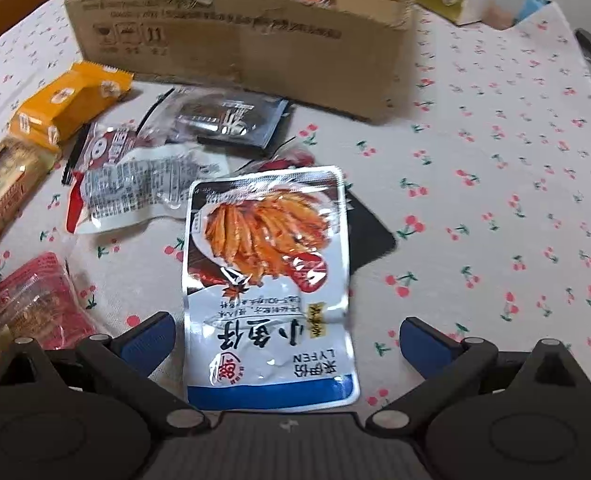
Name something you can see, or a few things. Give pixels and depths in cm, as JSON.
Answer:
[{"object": "fish-snack pouch", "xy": [268, 281], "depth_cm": 15.1}]

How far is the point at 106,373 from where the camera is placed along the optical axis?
6.6cm

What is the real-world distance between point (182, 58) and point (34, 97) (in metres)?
0.118

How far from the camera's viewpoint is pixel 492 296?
6.72 inches

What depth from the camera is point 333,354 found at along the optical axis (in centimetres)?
14.2

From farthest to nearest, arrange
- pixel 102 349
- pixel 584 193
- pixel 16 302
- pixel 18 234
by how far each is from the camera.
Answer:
1. pixel 584 193
2. pixel 18 234
3. pixel 16 302
4. pixel 102 349

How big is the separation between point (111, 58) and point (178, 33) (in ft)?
0.238

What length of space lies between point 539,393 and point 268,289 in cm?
11.5

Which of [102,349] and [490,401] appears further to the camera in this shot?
[102,349]

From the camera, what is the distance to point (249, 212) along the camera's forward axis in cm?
16.4

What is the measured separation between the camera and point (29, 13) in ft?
1.233

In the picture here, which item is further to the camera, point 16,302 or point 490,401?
point 16,302

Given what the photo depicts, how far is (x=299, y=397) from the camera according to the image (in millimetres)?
134

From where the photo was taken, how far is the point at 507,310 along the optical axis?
0.167 metres

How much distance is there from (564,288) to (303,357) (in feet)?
0.577

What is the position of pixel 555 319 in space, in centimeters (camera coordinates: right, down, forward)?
(15.8, 4.9, 16.5)

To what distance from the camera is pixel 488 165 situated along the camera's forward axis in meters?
0.219

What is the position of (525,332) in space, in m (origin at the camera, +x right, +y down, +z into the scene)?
(0.130, 0.052, 0.161)
